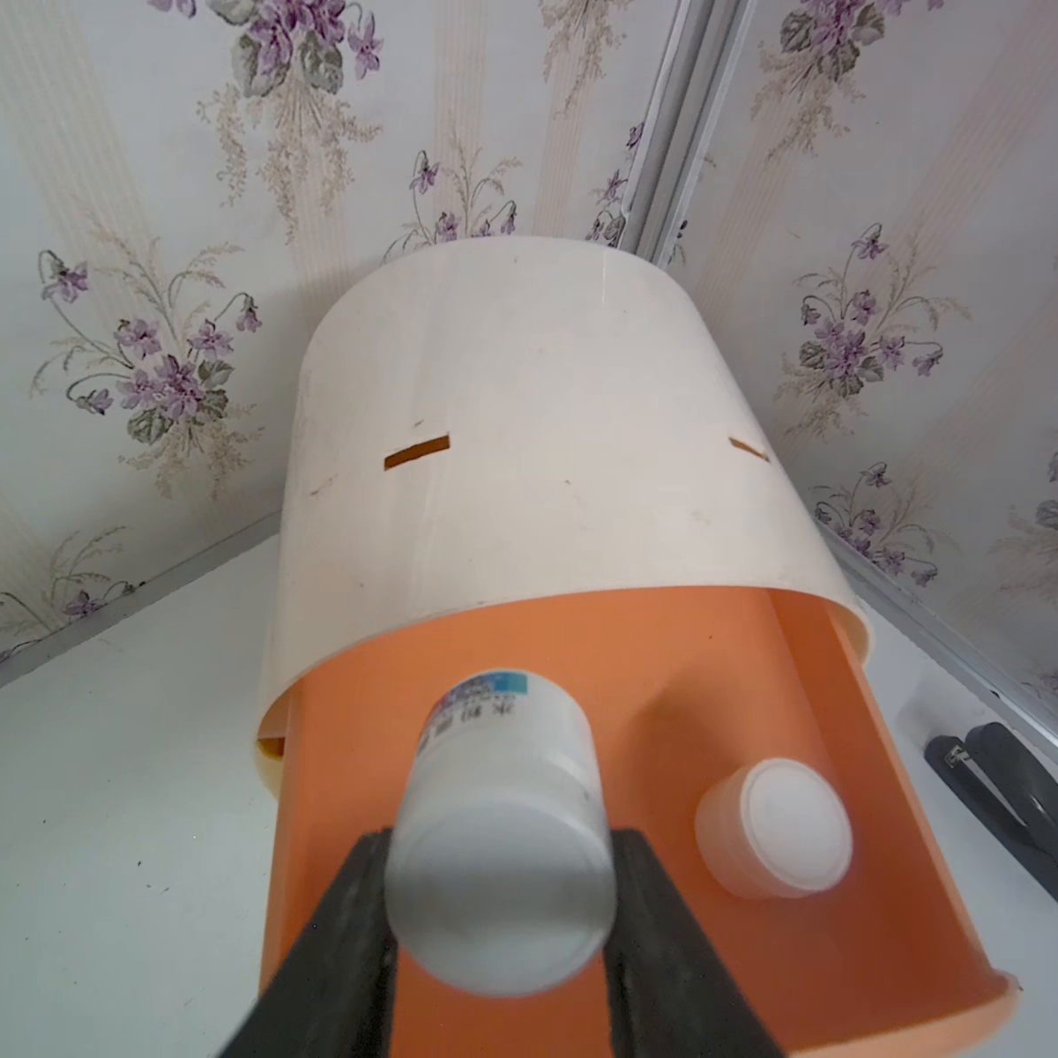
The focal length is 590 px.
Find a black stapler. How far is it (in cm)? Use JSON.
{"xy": [1024, 809], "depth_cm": 36.9}
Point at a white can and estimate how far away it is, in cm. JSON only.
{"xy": [502, 879], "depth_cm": 7.9}
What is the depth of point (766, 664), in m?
0.231
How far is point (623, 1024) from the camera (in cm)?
8.0
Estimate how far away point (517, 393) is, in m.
0.195
